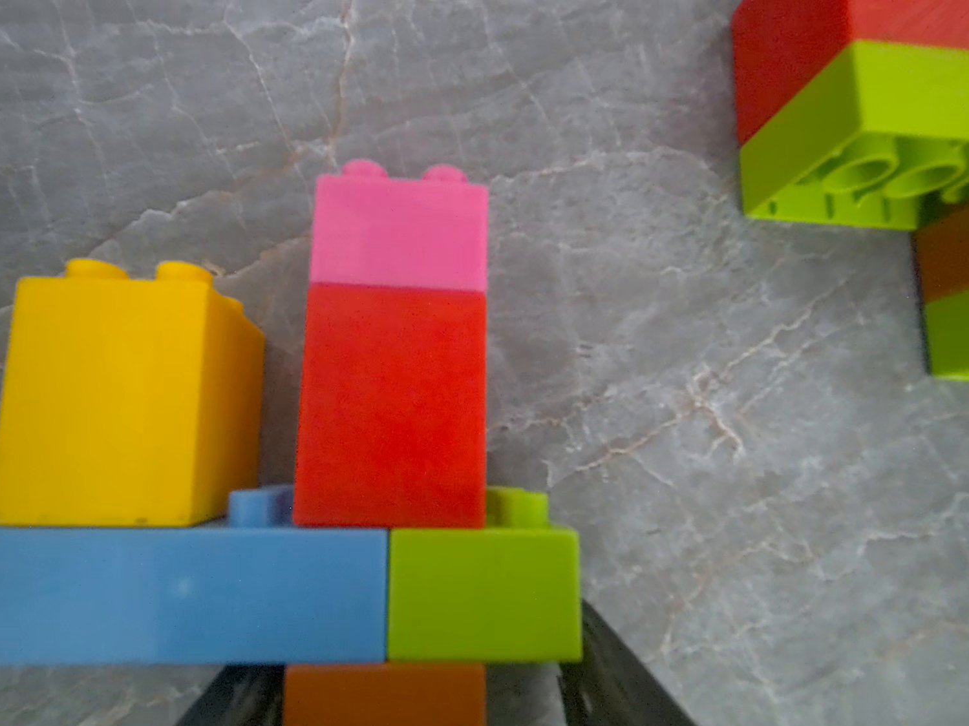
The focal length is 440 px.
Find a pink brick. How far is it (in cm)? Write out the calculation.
Pixel: (395, 232)
Opposite edges: (313, 220), (487, 229)
Span in pixels = sqrt((487 - 313)^2 + (229 - 220)^2) = 174 px
Physical span ≈ 3.1 cm
Distance from the camera = focal length * physical span / span in pixels = 440 * 3.1 / 174 = 7.8 cm
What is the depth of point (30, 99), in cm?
11.2
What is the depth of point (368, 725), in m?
0.068
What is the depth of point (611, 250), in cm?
11.4
